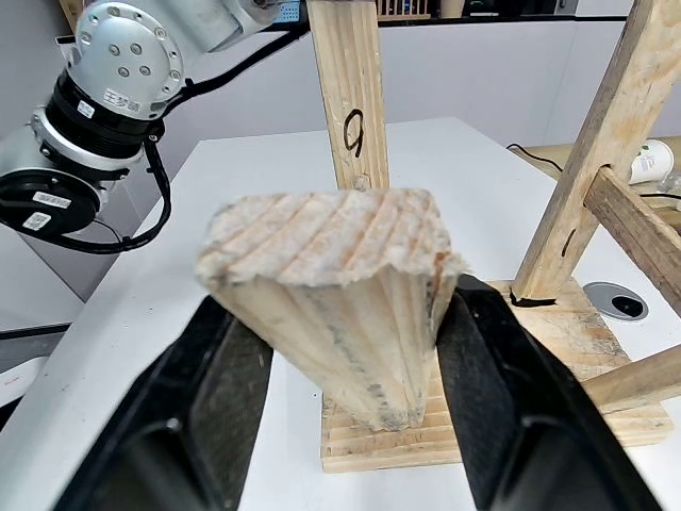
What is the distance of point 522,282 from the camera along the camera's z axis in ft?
0.902

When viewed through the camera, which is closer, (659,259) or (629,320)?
(659,259)

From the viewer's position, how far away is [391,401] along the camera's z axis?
4.00 inches

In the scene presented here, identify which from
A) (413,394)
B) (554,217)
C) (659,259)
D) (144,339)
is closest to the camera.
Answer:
(413,394)

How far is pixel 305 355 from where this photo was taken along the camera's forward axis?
78 millimetres

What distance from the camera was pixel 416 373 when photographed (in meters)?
0.089

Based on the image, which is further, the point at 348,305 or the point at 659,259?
the point at 659,259

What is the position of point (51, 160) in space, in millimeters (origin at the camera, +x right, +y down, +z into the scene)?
(-205, -75, 224)

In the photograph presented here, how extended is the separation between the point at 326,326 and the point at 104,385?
31.4cm

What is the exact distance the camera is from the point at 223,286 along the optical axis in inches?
2.36

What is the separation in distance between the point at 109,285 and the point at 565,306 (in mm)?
490

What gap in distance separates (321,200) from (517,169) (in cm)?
60.1

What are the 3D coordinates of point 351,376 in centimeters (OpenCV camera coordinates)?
(0.2, 2.9, 8.7)

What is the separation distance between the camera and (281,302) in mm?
63

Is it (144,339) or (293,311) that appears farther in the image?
(144,339)

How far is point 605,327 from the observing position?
258 millimetres

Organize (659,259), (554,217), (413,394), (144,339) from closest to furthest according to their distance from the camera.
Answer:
1. (413,394)
2. (659,259)
3. (554,217)
4. (144,339)

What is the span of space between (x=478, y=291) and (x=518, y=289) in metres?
0.239

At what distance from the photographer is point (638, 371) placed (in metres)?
0.159

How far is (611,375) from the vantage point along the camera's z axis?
182 millimetres

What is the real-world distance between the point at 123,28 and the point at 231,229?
0.647ft

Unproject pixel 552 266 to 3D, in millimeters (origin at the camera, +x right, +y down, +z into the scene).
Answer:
(161, -1, 252)

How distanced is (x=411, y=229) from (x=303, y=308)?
0.090 ft
